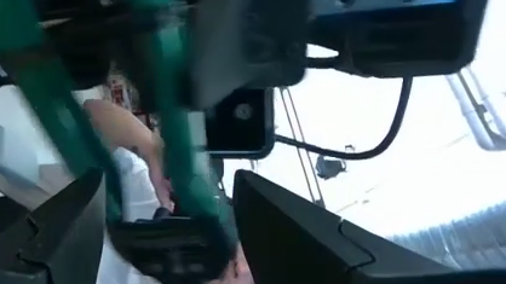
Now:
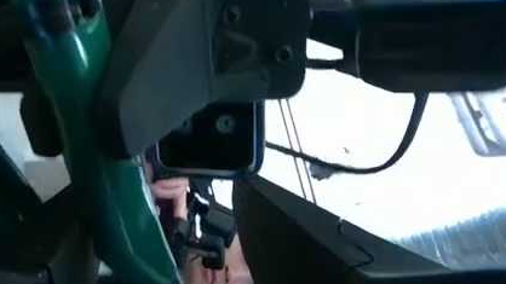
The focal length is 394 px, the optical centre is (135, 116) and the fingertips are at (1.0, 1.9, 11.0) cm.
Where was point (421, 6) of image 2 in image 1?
[395, 9]
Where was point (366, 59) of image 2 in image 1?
[357, 52]
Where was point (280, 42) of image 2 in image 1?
[290, 40]
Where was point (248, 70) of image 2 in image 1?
[267, 61]
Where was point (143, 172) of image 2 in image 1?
[198, 133]
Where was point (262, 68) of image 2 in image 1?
[276, 60]
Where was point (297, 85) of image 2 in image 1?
[300, 75]
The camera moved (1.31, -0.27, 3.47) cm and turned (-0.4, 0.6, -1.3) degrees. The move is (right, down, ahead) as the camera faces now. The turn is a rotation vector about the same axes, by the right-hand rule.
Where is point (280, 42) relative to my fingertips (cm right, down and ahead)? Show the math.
In image 1: (290, 40)
Lens distortion: small
Corrected for the turn = (290, 40) rotated by (0.4, -0.6, 1.3) degrees = (287, 41)
Disparity in x = 287 - 280 = 7 px, too small to triangulate
Depth by eye ≈ 10.6 cm
Right of the camera = (x - centre x) · depth / focal length = (280 - 135) · 10.6 / 394 = 3.9 cm
Down from the camera = (y - centre y) · depth / focal length = (42 - 116) · 10.6 / 394 = -2.0 cm
Offset = (right, down, depth) - fingertips = (3.9, -2.0, 10.6) - (1.0, 1.9, 11.0) = (2.9, -3.9, -0.4) cm
Between the fingers? no
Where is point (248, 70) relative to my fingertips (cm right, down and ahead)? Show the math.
In image 1: (267, 61)
Lens distortion: too large to triangulate
Depth by eye ≈ 10.4 cm
Right of the camera = (x - centre x) · depth / focal length = (248 - 135) · 10.4 / 394 = 3.0 cm
Down from the camera = (y - centre y) · depth / focal length = (70 - 116) · 10.4 / 394 = -1.2 cm
Offset = (right, down, depth) - fingertips = (3.0, -1.2, 10.4) - (1.0, 1.9, 11.0) = (2.0, -3.1, -0.6) cm
Between the fingers? no
